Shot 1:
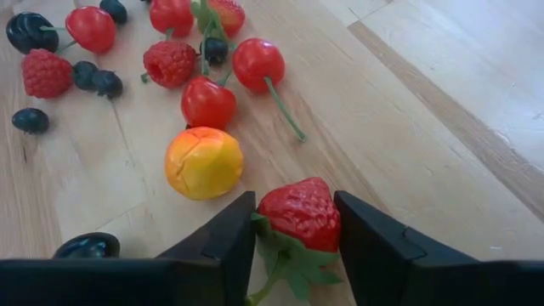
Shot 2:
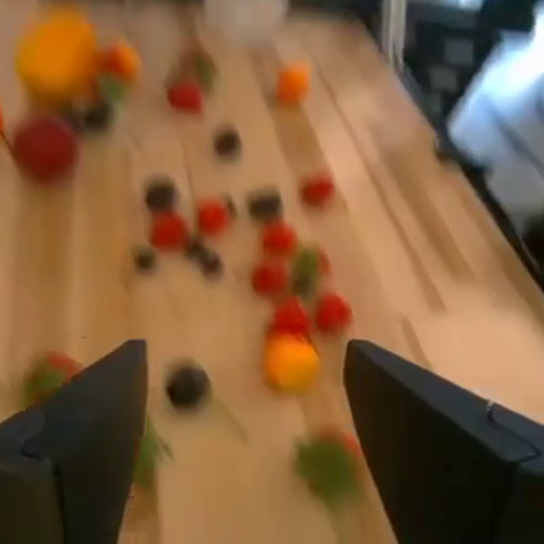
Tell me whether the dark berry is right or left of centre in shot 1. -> Left
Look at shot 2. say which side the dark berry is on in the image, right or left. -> Left
